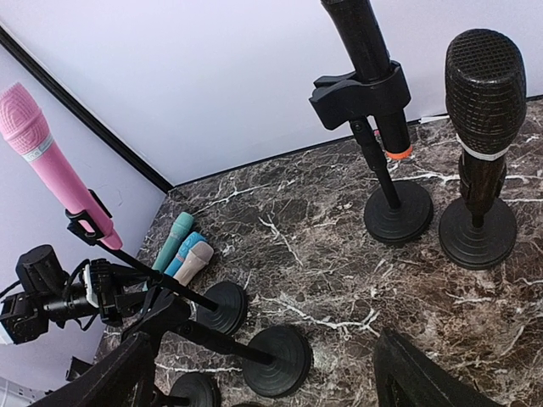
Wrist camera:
Q1. Suppose a half-photo thumbnail must include the pink microphone @ (x=23, y=123). Which half, right or left, should it show?
A1. left

Q2. If a scanner read the photo column by column starting from the right, which would it reach first: the pink microphone @ (x=23, y=123) or the black microphone @ (x=485, y=75)?
A2. the black microphone

Q3. If a photographer sorted just the pink microphone @ (x=23, y=123) and the black microphone @ (x=485, y=75) into near and far layers, would the black microphone @ (x=485, y=75) go in the background or the foreground?
A3. the foreground

Q4. Towing the black microphone @ (x=485, y=75) and the pink microphone @ (x=23, y=123) away from the lens together, is the pink microphone @ (x=23, y=123) the trailing one?
A4. no

Q5. Which direction, left or right, would you tug the black microphone @ (x=485, y=75) to get it farther from the middle of the image?
A5. right

